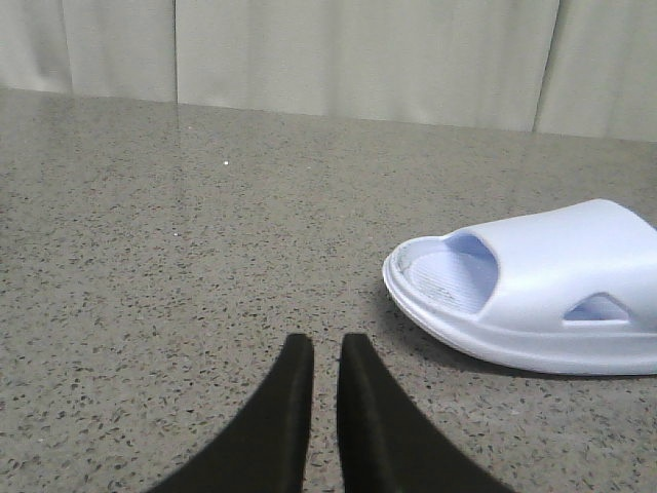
Query: If the gripper were to line up with the slipper at column 534, row 293, would it shift left or right?
Result: Right
Query: Need depth of the slipper at column 534, row 293 from the camera. (Unit: metres) A rough figure will do.
Result: Approx. 0.22 m
